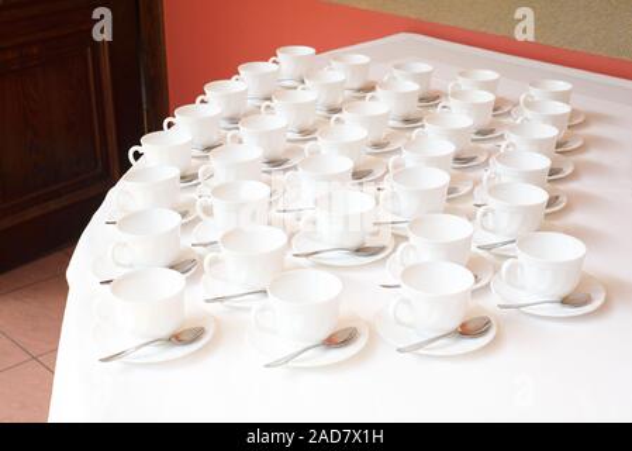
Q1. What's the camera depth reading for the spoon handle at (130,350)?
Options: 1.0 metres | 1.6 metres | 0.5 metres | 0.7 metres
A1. 1.6 metres

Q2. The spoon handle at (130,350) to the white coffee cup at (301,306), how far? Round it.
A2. 0.2 metres

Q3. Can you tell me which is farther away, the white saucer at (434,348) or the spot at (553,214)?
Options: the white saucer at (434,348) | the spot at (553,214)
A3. the spot at (553,214)

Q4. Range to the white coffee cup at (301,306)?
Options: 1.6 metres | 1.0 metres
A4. 1.6 metres

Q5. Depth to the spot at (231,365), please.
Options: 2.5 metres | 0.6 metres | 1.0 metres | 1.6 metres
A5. 1.6 metres

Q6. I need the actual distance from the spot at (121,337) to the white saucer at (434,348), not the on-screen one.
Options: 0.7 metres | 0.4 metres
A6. 0.4 metres

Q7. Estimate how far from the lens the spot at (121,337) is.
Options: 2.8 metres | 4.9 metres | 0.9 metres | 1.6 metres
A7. 1.6 metres

